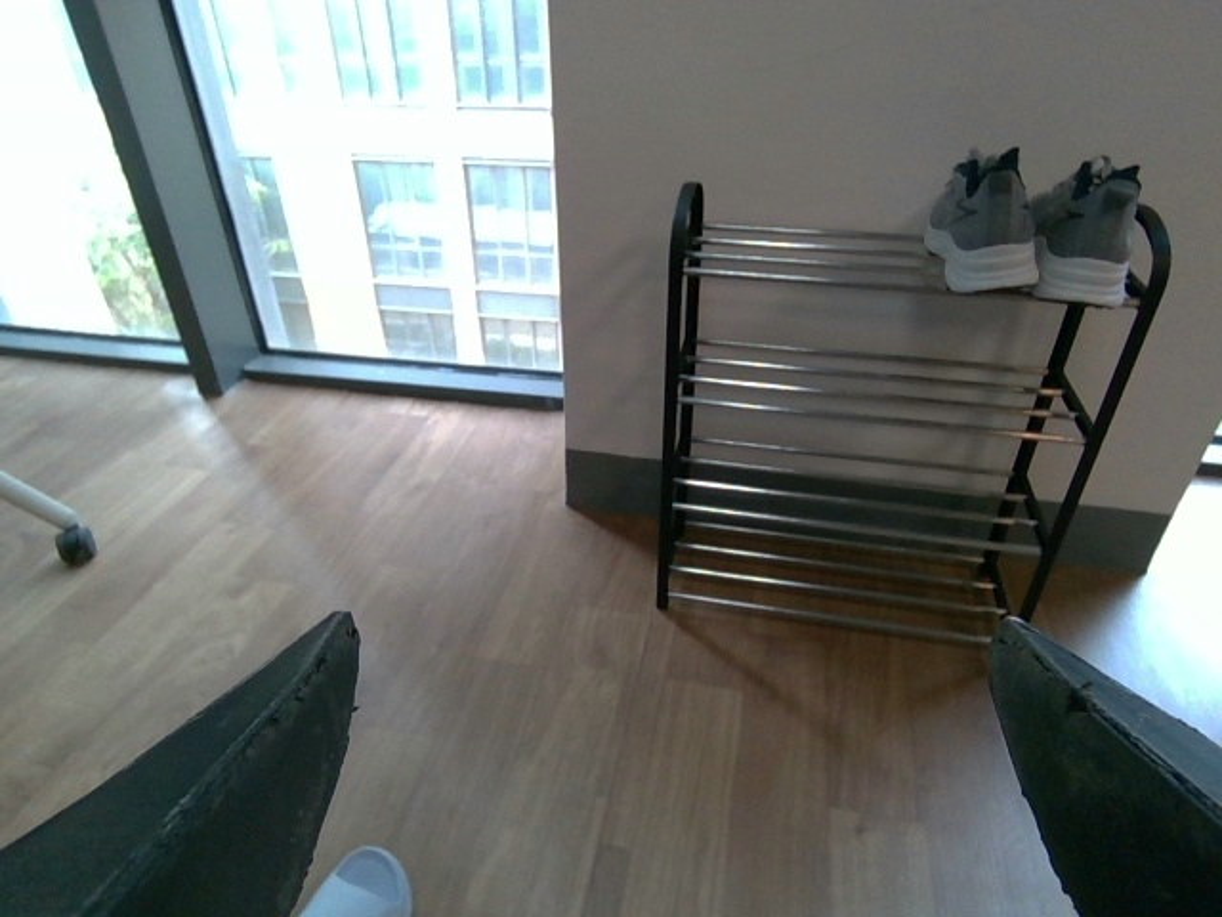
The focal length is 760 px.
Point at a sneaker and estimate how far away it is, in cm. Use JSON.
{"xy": [982, 230], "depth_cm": 71.5}
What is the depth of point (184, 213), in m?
1.46
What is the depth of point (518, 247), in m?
1.46
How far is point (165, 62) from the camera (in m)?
1.36
